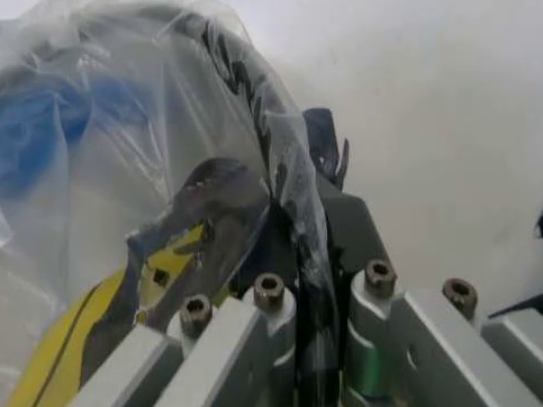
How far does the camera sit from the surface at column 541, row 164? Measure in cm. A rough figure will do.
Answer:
43cm
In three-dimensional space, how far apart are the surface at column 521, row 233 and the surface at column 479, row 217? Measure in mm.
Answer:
63mm
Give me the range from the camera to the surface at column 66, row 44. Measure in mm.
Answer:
150mm
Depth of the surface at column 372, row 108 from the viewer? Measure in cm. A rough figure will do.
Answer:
38cm
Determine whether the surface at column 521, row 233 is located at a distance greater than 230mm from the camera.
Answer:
Yes
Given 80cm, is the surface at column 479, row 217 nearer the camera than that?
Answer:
Yes
